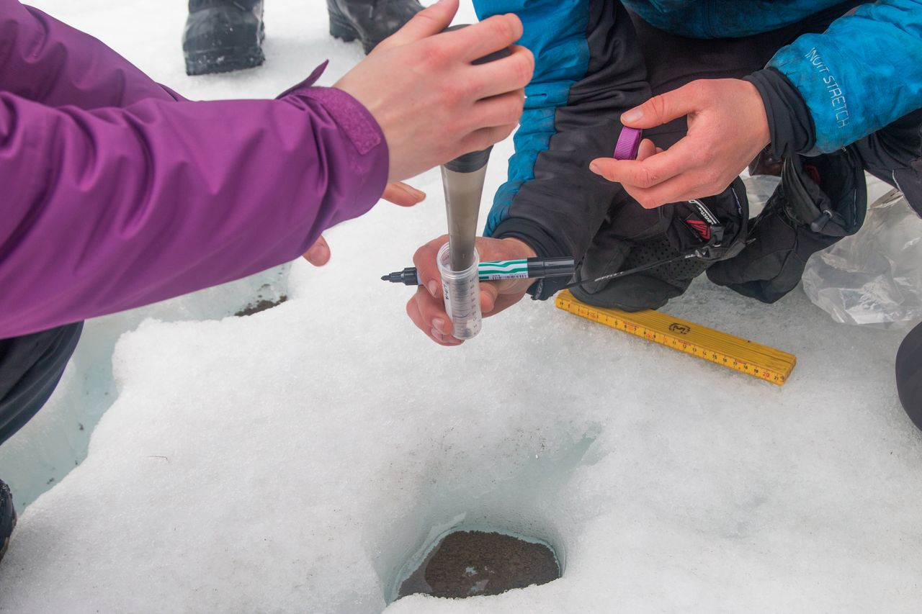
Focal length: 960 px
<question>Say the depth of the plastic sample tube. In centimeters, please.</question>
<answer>69.6</answer>
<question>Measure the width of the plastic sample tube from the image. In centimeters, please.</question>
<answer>2.6</answer>
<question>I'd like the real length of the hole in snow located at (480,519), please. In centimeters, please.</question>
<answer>20.6</answer>
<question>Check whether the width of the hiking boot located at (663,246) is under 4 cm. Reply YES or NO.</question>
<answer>NO</answer>
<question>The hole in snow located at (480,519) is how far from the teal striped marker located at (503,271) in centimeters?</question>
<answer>23.6</answer>
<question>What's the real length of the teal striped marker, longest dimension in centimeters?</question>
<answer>14.0</answer>
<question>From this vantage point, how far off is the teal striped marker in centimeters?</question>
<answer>70.6</answer>
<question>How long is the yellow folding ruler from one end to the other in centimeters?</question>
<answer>22.3</answer>
